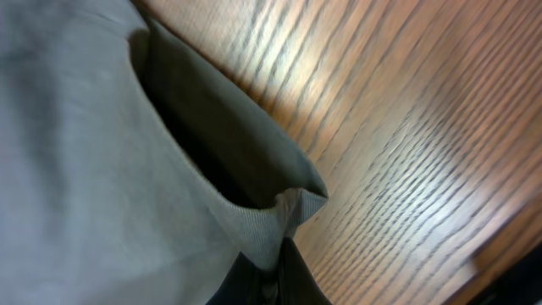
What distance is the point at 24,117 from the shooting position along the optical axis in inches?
7.57

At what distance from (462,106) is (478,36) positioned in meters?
0.03

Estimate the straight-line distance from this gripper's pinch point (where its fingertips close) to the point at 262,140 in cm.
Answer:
7.7

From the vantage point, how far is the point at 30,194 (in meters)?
0.21

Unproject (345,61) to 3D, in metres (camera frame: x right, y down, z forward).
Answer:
(0.042, -0.049, 0.150)

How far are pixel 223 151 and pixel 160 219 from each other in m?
0.07

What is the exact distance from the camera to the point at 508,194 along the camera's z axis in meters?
0.15

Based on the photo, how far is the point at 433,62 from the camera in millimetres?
142

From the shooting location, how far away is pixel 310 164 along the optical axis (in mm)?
158

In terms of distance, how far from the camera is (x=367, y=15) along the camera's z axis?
0.14 m

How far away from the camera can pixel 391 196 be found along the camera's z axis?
0.16m

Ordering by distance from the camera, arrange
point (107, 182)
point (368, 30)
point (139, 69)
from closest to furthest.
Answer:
point (368, 30)
point (139, 69)
point (107, 182)

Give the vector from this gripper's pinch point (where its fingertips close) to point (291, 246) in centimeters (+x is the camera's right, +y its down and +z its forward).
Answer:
(0.7, -0.6, -1.1)

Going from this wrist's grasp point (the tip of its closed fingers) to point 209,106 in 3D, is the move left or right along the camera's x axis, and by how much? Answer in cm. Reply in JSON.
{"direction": "left", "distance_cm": 3.4}

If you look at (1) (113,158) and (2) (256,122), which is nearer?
(2) (256,122)

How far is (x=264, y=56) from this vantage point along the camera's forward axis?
0.515 ft

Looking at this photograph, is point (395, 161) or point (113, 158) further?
point (113, 158)

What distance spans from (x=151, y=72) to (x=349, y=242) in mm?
162

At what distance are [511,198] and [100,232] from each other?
26.6 cm

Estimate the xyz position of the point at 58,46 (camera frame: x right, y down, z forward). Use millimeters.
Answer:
(-135, -67, 174)

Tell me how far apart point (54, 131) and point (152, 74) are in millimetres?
91

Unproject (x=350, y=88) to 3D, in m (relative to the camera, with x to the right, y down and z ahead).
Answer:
(0.045, -0.035, 0.153)

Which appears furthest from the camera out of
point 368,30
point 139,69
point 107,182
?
point 107,182

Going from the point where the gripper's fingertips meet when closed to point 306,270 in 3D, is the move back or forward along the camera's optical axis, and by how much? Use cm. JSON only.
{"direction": "back", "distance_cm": 2.7}

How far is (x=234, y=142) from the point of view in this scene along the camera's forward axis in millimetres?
163

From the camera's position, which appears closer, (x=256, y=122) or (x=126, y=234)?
(x=256, y=122)

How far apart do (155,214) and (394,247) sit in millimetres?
157
